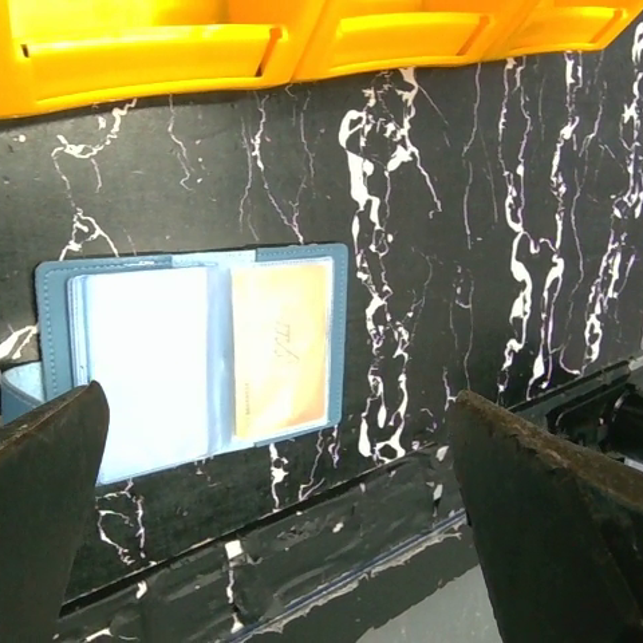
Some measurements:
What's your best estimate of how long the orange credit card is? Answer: 8.8 cm.
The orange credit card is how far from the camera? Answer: 29.1 cm.
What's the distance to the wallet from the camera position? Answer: 27.1 cm.
